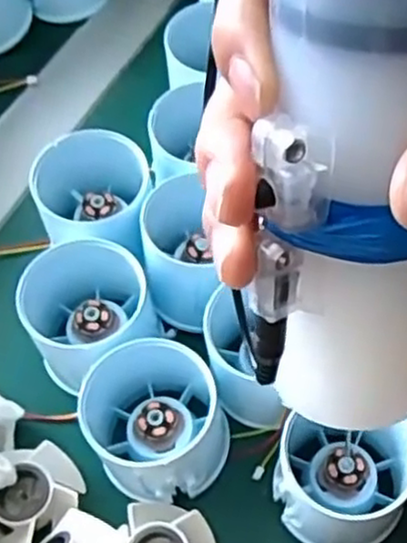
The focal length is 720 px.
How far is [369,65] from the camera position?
148 millimetres

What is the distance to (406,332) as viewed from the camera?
8.18 inches

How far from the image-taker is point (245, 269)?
0.581 ft

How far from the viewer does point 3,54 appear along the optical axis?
455mm

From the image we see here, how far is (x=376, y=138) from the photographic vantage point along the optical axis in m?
0.16

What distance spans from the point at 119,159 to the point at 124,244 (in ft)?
0.19

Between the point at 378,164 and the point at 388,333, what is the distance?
67 millimetres

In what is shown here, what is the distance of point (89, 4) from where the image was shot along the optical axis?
458 mm

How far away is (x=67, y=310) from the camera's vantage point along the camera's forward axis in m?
0.34

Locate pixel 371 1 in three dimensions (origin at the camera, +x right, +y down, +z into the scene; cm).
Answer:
(3.3, -5.2, 14.0)

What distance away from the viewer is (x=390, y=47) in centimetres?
14.4

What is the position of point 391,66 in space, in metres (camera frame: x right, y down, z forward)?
(0.039, -0.041, 0.147)

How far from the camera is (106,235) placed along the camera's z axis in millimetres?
311

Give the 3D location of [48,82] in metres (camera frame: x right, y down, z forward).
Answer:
(-0.088, -0.108, 0.436)
